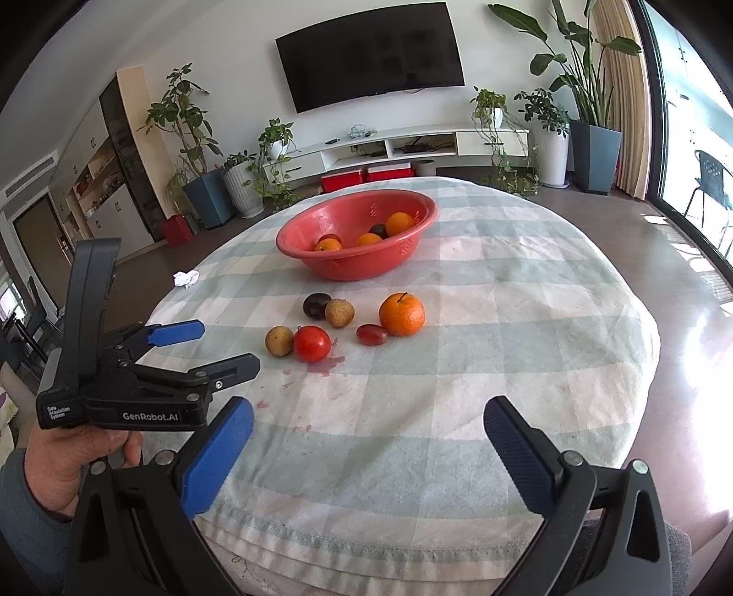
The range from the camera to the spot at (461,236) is 35cm.
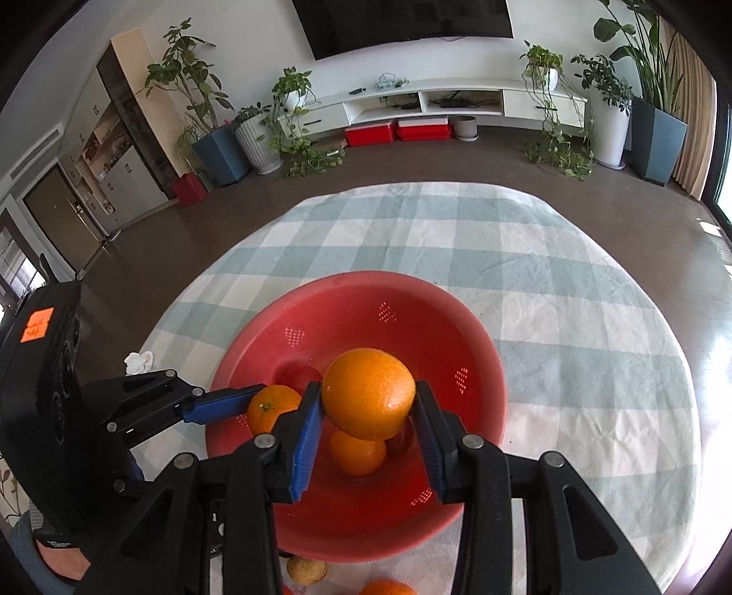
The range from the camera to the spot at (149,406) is 12cm.
